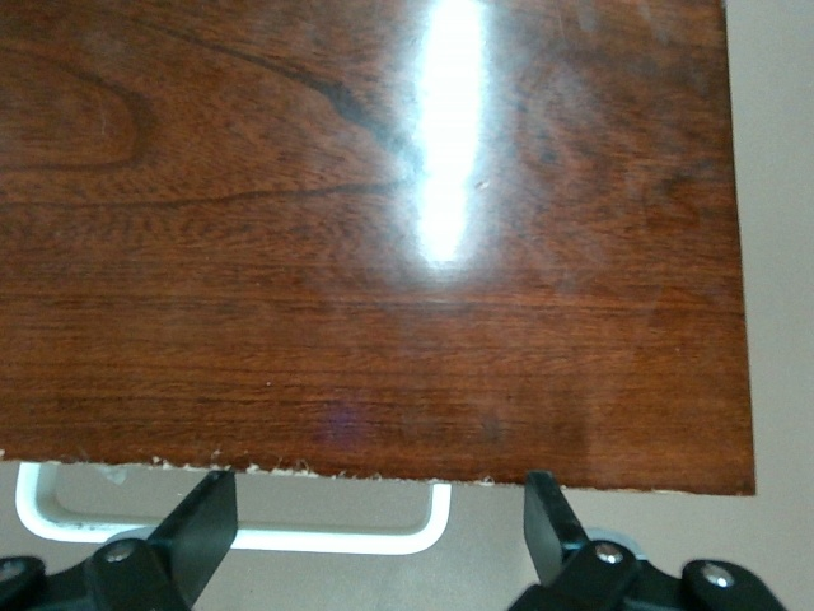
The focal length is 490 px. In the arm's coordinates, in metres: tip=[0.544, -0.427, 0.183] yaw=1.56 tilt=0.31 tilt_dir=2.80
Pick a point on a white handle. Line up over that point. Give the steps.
White handle: at (41, 512)
Spot straight below the gripper: (376, 478)
Offset right in the picture ≈ -0.129 m
Offset up in the picture ≈ -0.007 m
Picture right, in the arm's axes = (cos(yaw), sin(yaw)) = (cos(1.56), sin(1.56)) = (0.011, 1.000)
Picture up, in the arm's axes = (-sin(yaw), cos(yaw)) = (-1.000, 0.011)
Move = offset right * picture right + offset up * picture up = -0.129 * (0.011, 1.000) + (-0.007) * (-1.000, 0.011) = (0.006, -0.129) m
New position = tip + move = (0.544, -0.427) + (0.006, -0.129) = (0.550, -0.556) m
Length of the move = sqrt(0.006^2 + (-0.129)^2) = 0.129 m
Lined up before the move (within 0.02 m)? 0.129 >= 0.02, so no
